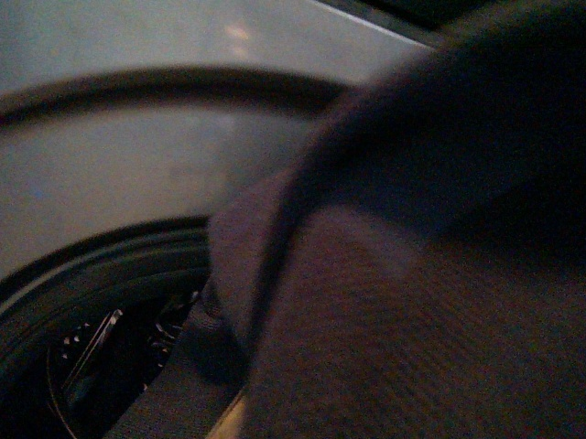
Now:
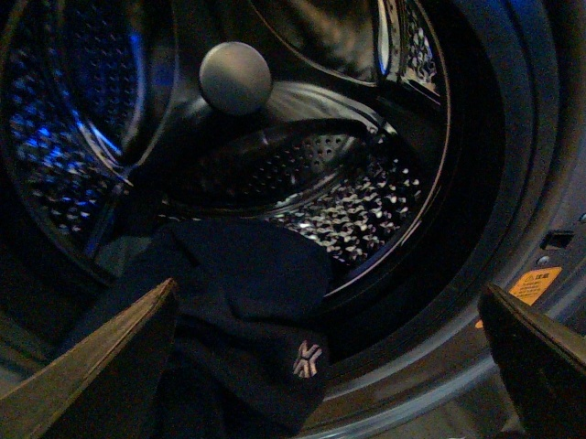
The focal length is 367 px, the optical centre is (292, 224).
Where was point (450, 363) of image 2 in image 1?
out of view
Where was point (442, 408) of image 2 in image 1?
out of view
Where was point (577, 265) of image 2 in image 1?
out of view
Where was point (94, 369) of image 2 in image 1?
on the gripper
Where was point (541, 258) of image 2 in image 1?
out of view
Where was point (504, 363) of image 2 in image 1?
on the gripper
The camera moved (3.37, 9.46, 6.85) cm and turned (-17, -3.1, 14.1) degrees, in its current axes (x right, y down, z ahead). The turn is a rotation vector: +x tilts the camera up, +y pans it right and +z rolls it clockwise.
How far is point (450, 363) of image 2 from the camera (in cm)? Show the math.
Same point in image 1: out of view, so can't triangulate
Depth by eye ≈ 31.7 cm
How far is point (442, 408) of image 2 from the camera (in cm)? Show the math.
Same point in image 1: out of view, so can't triangulate
Depth by eye ≈ 35.2 cm
